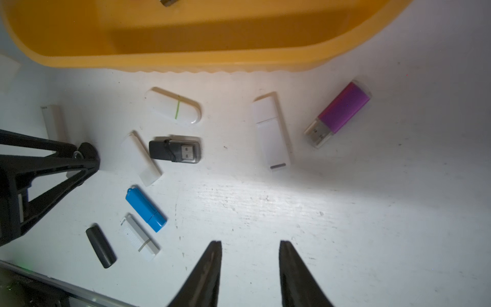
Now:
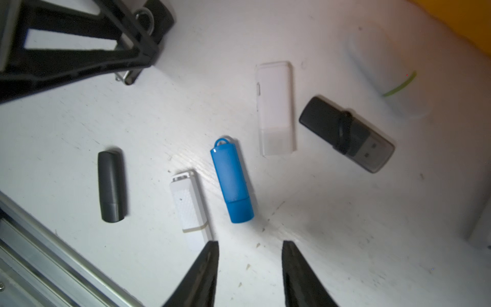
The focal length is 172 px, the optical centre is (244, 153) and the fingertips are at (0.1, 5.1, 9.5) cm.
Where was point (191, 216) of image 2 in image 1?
[136, 240]
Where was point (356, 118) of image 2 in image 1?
[171, 140]
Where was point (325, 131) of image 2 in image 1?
[162, 156]
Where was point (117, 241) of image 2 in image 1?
[120, 278]
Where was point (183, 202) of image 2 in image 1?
[129, 235]
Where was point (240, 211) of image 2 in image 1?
[155, 222]
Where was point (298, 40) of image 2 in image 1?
[132, 117]
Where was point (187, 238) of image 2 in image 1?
[142, 254]
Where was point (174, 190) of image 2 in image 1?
[123, 230]
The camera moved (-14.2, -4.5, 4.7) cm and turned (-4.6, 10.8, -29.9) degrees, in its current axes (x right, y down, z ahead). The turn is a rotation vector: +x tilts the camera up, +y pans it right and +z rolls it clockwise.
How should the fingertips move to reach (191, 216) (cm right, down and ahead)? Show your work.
In image 1: (136, 240)
Lens distortion: small
Corrected for the turn = (136, 240) rotated by (4.6, -10.8, 29.9) degrees = (57, 154)
Shift in x = 57 - 191 = -134 px
Pixels from centre = 57 - 244 = -187 px
Depth = (focal length * move right - pixels from centre * move ahead) / shift = (172 * (-14.2) - (-187) * 4.7) / (-134) = (-2442.4 - (-878.9)) / (-134) = -1563.5 / (-134) = 11.7 cm
Right of the camera: about -3.6 cm
Down from the camera: about 4.0 cm
Offset = (right, down, depth) - fingertips = (-3.6, 4.0, 11.7) - (0.1, 5.1, 9.5) = (-3.7, -1.1, 2.2) cm
Would closing now pinch that exact spot? no
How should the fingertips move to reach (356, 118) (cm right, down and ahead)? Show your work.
In image 1: (171, 140)
Lens distortion: small
Corrected for the turn = (171, 140) rotated by (4.6, -10.8, 29.9) degrees = (151, 77)
Shift in x = 151 - 356 = -205 px
Pixels from centre = 151 - 244 = -93 px
Depth = (focal length * move right - pixels from centre * move ahead) / shift = (172 * (-14.2) - (-93) * 4.7) / (-205) = (-2442.4 - (-437.1)) / (-205) = -2005.3 / (-205) = 9.8 cm
Right of the camera: about 6.3 cm
Down from the camera: about -1.8 cm
Offset = (right, down, depth) - fingertips = (6.3, -1.8, 9.8) - (0.1, 5.1, 9.5) = (6.2, -6.9, 0.3) cm
Would closing now pinch that exact spot? no
